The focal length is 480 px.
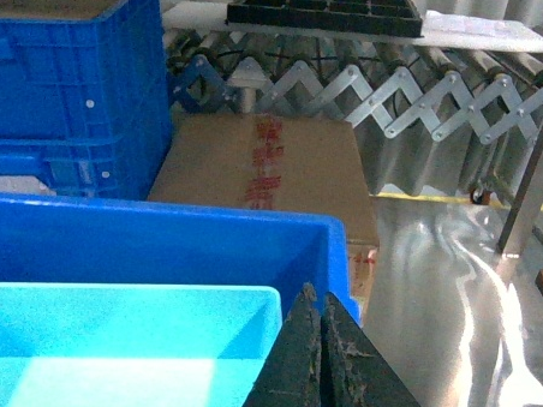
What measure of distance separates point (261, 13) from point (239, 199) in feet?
1.835

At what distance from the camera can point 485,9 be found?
1499mm

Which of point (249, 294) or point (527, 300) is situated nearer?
point (249, 294)

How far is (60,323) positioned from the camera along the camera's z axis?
490 mm

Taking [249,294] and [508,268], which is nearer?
[249,294]

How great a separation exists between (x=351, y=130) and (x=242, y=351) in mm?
632

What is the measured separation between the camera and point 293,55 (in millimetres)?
1078

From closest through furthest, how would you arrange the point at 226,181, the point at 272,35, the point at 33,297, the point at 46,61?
the point at 33,297 < the point at 46,61 < the point at 226,181 < the point at 272,35

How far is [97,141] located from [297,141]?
0.441 m

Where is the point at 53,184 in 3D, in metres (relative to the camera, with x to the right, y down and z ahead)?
(-0.312, -0.027, 0.683)

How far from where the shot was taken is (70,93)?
0.616 m

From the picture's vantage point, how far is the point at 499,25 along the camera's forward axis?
1219mm

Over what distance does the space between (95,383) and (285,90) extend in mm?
756

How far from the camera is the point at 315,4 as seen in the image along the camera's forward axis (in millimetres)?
1237

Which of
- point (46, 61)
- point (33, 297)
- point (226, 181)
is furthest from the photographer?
point (226, 181)

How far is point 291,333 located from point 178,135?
92.6cm

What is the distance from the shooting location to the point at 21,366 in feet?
1.663

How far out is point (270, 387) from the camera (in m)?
0.072

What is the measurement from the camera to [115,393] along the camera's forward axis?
48.7cm

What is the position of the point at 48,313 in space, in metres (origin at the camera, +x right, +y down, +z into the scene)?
(-0.225, 0.111, 0.482)

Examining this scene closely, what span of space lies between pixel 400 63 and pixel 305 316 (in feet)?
3.501

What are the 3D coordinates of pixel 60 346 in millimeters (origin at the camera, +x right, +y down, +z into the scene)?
(-223, 151, 507)
